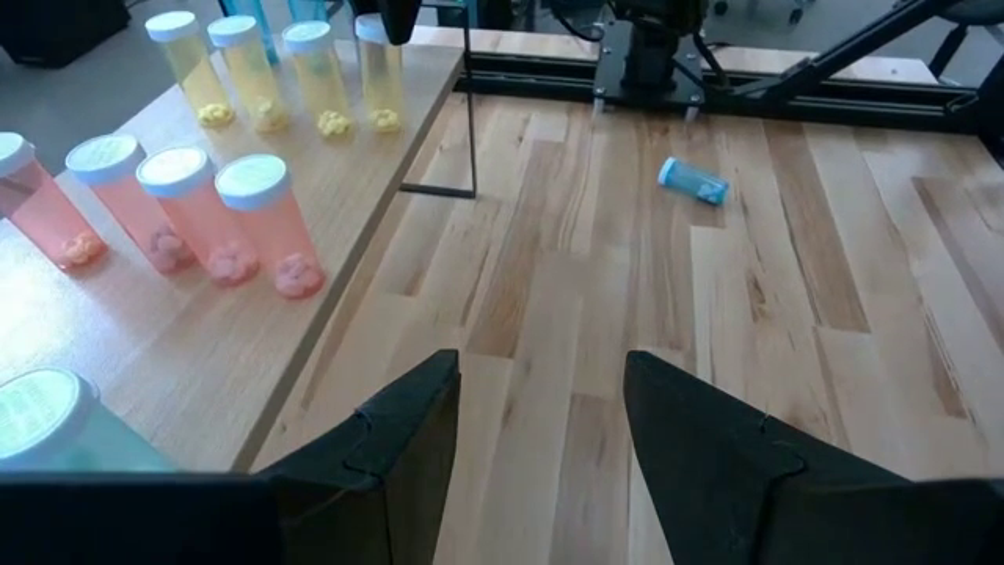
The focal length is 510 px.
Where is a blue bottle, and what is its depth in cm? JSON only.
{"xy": [681, 178], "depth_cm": 48.9}
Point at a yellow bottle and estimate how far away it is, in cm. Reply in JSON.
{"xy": [236, 32], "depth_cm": 27.9}
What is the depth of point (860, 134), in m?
0.561
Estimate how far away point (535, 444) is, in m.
0.335
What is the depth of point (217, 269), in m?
0.231
